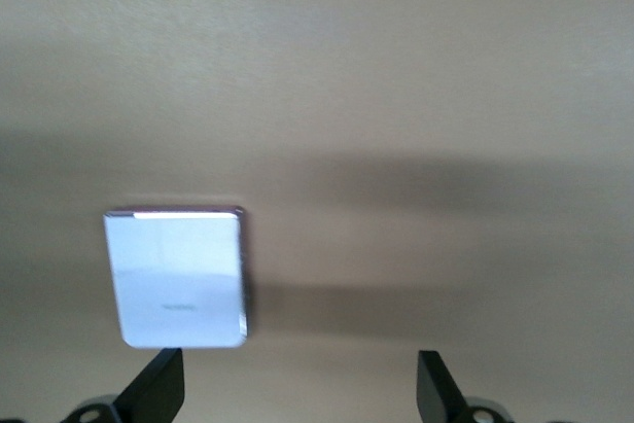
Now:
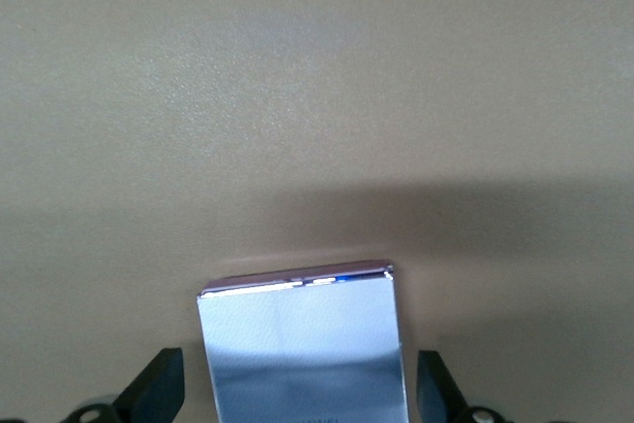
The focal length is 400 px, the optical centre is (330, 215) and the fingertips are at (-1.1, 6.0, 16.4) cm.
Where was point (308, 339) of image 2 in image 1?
[179, 252]
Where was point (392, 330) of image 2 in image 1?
[235, 253]
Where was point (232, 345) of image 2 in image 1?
[127, 251]
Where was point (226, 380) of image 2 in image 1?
[123, 274]
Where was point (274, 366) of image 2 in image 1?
[155, 268]
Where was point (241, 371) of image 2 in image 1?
[133, 268]
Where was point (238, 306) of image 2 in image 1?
[134, 226]
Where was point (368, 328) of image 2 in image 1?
[219, 250]
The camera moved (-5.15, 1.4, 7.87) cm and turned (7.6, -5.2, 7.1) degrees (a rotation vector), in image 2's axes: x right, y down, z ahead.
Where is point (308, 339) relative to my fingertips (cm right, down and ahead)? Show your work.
Match in image 1: (179, 252)
Lens distortion: small
Corrected for the turn = (179, 252) rotated by (-7.6, 5.2, -7.1) degrees = (225, 321)
Shift in x = 225 - 308 = -83 px
Pixels from centre = 225 - 330 = -105 px
Depth = (focal length × move right - pixels from centre × move ahead) / shift = (400 × (-5.15) - (-105) × 7.87) / (-83) = (-2060 - (-826.35)) / (-83) = -1233.65 / (-83) = 14.9 cm
Right of the camera = (x - centre x) × depth / focal length = (308 - 330) × 14.9 / 400 = -0.8 cm
Down from the camera = (y - centre y) × depth / focal length = (339 - 215) × 14.9 / 400 = 4.6 cm
From the fingertips = (right, down, depth) - fingertips = (-0.8, 4.6, 14.9) - (-1.1, 6.0, 16.4) = (0.3, -1.4, -1.5) cm
Between the fingers? maybe
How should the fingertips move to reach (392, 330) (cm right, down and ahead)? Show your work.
Match in image 1: (235, 253)
Lens distortion: small
Corrected for the turn = (235, 253) rotated by (-7.6, 5.2, -7.1) degrees = (280, 316)
Shift in x = 280 - 392 = -112 px
Pixels from centre = 280 - 330 = -50 px
Depth = (focal length × move right - pixels from centre × move ahead) / shift = (400 × (-5.15) - (-50) × 7.87) / (-112) = (-2060 - (-393.5)) / (-112) = -1666.5 / (-112) = 14.9 cm
Right of the camera = (x - centre x) × depth / focal length = (392 - 330) × 14.9 / 400 = 2.3 cm
Down from the camera = (y - centre y) × depth / focal length = (330 - 215) × 14.9 / 400 = 4.3 cm
From the fingertips = (right, down, depth) - fingertips = (2.3, 4.3, 14.9) - (-1.1, 6.0, 16.4) = (3.4, -1.7, -1.5) cm
Between the fingers? maybe
